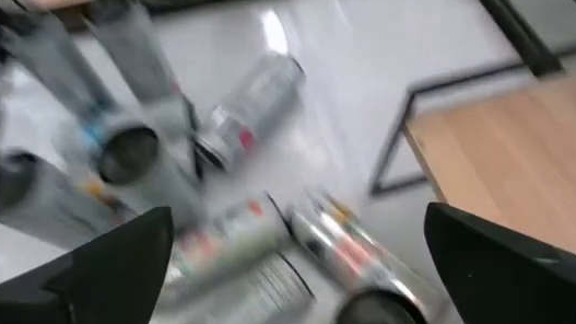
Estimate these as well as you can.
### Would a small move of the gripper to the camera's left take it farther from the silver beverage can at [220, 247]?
no

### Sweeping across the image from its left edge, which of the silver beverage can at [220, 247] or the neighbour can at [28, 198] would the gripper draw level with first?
the neighbour can

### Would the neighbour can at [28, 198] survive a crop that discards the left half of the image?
no

